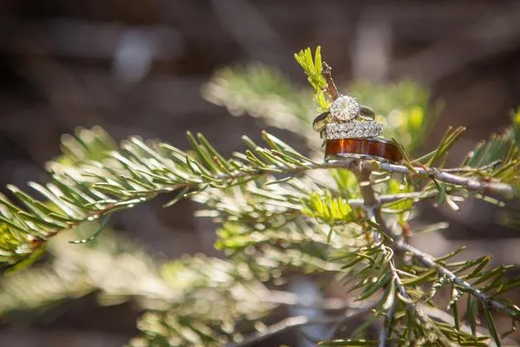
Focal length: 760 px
Prompt: Quick one: depth of the diamond solitaire stone at (345,108)? [inches]
Response: approximately 8.2 inches

Prompt: Quick one: depth of the diamond ring at (354,130)? [inches]
Response: approximately 8.3 inches

Prompt: Quick one: depth of pixel (276,205)? [inches]
Response: approximately 8.9 inches

Prompt: Quick one: depth of the wooden ring at (362,149)? [inches]
Response: approximately 8.2 inches

